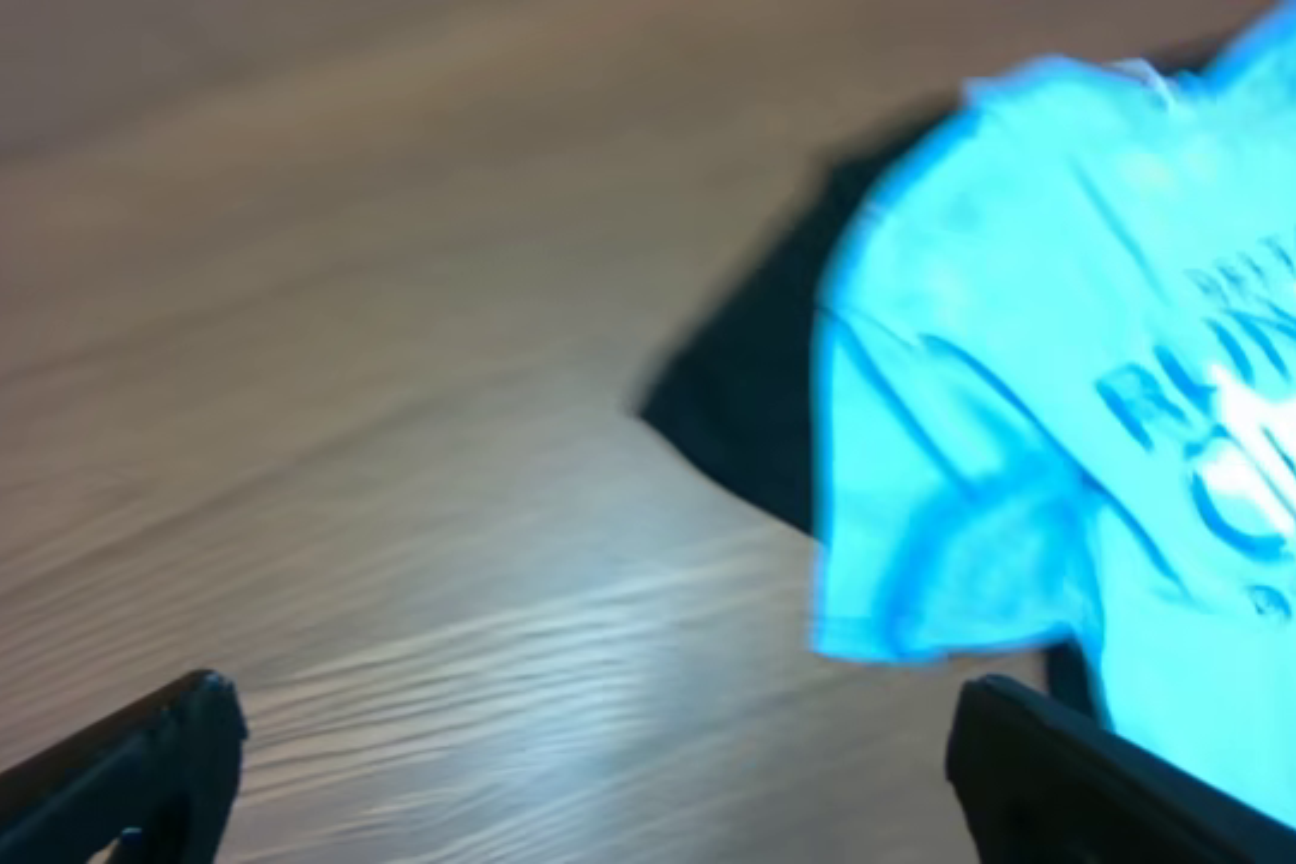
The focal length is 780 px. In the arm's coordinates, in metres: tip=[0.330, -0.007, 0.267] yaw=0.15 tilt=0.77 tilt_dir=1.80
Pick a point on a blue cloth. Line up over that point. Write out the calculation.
Blue cloth: at (1095, 325)
Going straight down, the gripper lands at: (645, 706)
Error right in the picture ≈ 0.223 m
Error up in the picture ≈ 0.177 m
Picture right, in the arm's axes = (cos(yaw), sin(yaw)) = (cos(0.15), sin(0.15)) = (0.989, 0.149)
Picture up, in the arm's axes = (-sin(yaw), cos(yaw)) = (-0.149, 0.989)
Move = error right * picture right + error up * picture up = 0.223 * (0.989, 0.149) + 0.177 * (-0.149, 0.989) = (0.194, 0.208) m
Goal = tip + move = (0.330, -0.007) + (0.194, 0.208) = (0.524, 0.201) m
Distance to move = sqrt(0.194^2 + 0.208^2) = 0.284 m
Lined up before moving (within 0.02 m)? 0.284 >= 0.02, so no
